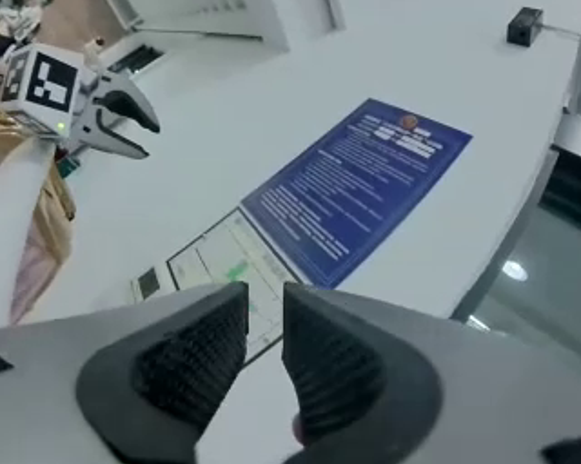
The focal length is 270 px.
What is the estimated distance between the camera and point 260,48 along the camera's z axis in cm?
121.4

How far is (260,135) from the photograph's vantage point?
76.5 centimetres

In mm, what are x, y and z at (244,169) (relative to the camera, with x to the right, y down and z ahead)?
(-122, -161, 704)

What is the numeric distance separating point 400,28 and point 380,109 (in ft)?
1.937

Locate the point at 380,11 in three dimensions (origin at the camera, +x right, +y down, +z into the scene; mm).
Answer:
(479, -1048, 1038)

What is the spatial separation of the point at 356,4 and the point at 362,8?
1.86 inches

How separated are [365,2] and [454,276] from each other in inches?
52.08

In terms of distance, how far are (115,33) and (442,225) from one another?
6.472m

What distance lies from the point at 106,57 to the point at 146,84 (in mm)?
4152

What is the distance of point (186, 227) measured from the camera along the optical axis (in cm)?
65.0

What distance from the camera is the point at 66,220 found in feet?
1.643

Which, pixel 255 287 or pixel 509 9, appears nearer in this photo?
pixel 255 287

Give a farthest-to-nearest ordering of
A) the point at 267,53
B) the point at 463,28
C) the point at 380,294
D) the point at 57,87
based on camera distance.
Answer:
the point at 267,53 > the point at 463,28 > the point at 380,294 > the point at 57,87

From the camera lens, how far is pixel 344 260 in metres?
0.492

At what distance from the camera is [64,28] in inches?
127.83

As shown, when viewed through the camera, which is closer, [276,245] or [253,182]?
[276,245]

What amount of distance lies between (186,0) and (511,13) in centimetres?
282.1

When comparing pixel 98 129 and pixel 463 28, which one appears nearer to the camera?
pixel 98 129

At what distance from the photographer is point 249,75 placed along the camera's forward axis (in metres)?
1.045

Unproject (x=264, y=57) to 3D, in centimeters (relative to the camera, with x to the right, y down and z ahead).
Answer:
(-11.7, -81.9, 111.2)

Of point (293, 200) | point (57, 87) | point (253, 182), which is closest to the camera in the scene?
point (57, 87)

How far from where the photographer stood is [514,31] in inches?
23.26

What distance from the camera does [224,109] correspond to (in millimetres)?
928
